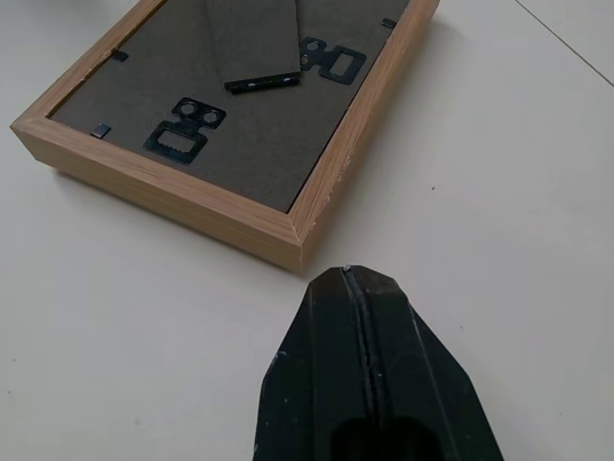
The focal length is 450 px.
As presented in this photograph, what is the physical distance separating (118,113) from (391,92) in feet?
0.356

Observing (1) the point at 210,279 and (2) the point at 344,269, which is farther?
(1) the point at 210,279

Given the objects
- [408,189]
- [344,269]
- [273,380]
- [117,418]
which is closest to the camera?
[273,380]

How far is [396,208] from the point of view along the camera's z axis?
0.172 metres

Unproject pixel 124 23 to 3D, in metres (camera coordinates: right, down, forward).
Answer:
(-0.076, -0.086, 0.186)

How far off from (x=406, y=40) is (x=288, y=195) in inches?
3.66

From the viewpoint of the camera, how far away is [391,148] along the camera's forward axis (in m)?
0.189

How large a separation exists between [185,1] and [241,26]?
0.033 meters

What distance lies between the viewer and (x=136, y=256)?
15.6 centimetres

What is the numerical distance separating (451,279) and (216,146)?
94 mm

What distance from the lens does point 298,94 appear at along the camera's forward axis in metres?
0.171

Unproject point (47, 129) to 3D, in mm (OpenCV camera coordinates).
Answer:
(-90, -35, 155)

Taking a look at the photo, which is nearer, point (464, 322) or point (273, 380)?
point (273, 380)

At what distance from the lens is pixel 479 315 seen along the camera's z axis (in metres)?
0.152

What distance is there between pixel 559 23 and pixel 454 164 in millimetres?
121

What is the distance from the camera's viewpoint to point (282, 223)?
140mm

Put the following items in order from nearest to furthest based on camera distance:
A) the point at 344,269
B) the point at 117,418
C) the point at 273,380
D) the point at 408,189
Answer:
1. the point at 273,380
2. the point at 344,269
3. the point at 117,418
4. the point at 408,189

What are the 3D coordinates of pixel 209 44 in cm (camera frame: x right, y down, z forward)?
(-3.9, -7.6, 18.3)

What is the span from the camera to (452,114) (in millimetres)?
199

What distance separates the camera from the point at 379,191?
0.176 metres

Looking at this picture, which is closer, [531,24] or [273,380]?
[273,380]

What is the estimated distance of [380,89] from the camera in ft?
0.568
